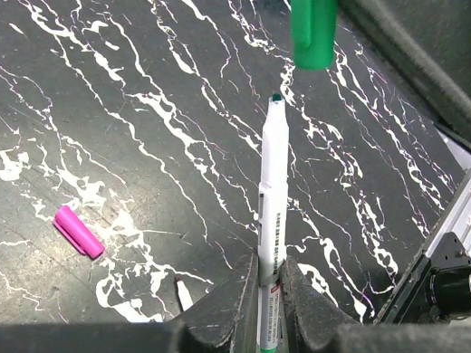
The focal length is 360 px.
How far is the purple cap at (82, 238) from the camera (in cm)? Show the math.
Physical size: about 4.2 cm
Edge pixels: (57, 211), (99, 255)
Size in the image = sqrt((99 - 57)^2 + (255 - 211)^2) = 61 px
Distance = focal length * physical size / size in the image = 360 * 4.2 / 61 = 24.8 cm
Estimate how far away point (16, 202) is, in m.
0.243
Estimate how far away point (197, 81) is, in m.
0.351
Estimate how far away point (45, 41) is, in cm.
28.1
